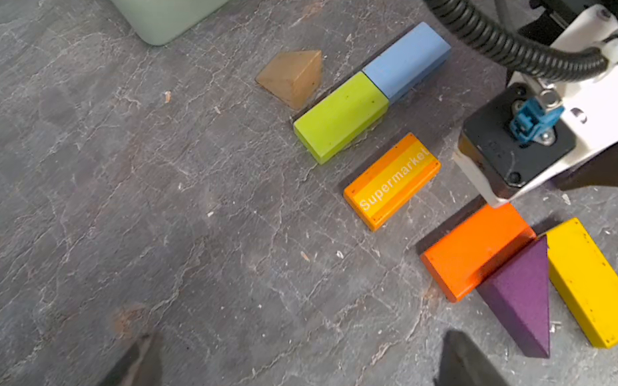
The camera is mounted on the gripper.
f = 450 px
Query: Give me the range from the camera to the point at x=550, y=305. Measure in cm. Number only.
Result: 27
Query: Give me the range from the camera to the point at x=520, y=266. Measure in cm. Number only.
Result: 25
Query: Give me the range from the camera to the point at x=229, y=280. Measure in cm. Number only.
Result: 28
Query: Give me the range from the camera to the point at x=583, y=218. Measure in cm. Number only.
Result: 29
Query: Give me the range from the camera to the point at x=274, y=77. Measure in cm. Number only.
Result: 30
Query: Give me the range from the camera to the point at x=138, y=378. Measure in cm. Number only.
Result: 9
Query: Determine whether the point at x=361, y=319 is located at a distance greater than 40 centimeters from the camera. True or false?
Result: false
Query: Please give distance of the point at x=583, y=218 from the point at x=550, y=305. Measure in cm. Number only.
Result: 6
